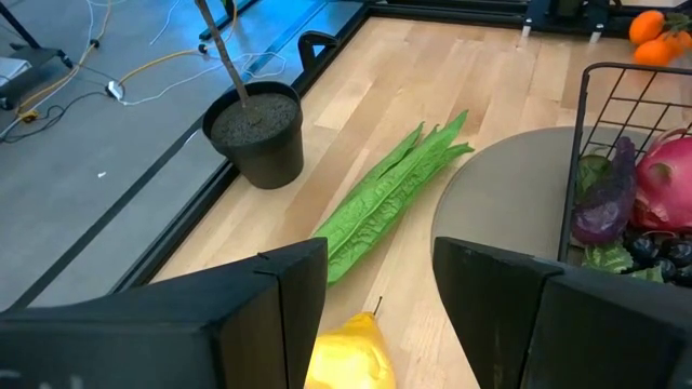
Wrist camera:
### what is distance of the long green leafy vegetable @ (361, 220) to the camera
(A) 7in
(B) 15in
(B) 15in

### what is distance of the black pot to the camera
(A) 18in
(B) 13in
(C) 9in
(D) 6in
(A) 18in

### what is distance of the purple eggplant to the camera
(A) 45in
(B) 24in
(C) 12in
(C) 12in

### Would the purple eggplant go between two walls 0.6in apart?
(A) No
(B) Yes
(A) No

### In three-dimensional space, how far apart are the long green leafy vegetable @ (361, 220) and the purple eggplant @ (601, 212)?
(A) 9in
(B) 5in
(A) 9in

